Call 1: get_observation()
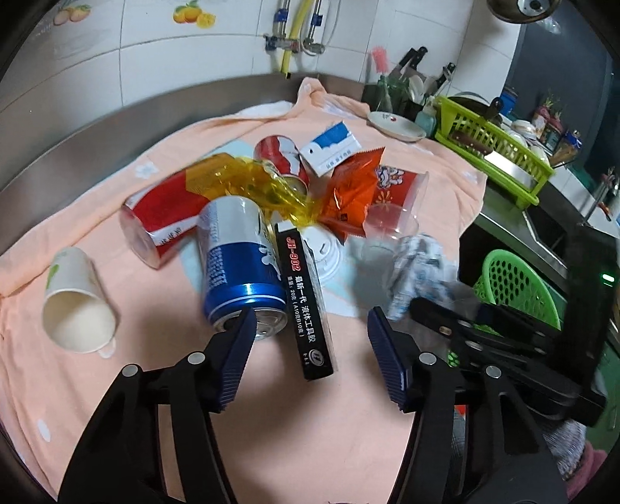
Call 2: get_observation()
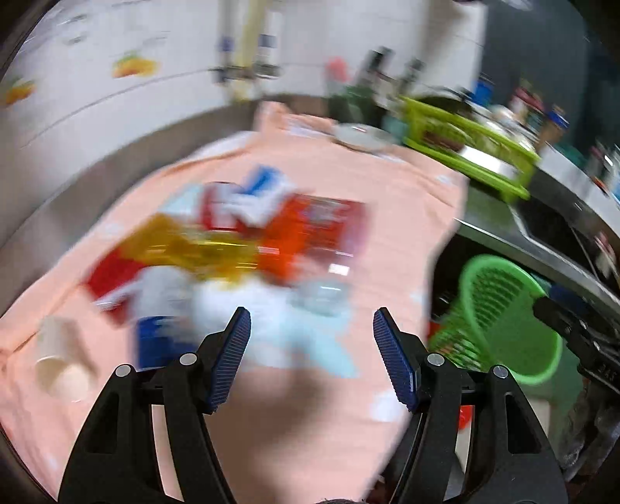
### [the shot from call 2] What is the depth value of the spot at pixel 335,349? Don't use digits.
twenty-one centimetres

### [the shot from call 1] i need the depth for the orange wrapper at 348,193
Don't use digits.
twenty-three centimetres

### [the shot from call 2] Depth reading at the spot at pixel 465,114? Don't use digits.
forty-eight centimetres

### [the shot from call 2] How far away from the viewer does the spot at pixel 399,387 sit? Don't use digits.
eight centimetres

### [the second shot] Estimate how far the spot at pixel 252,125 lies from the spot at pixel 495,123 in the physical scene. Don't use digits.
seventy-two centimetres

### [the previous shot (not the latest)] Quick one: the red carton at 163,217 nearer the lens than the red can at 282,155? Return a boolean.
true

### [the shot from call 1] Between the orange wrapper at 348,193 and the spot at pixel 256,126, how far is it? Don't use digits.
thirty-five centimetres

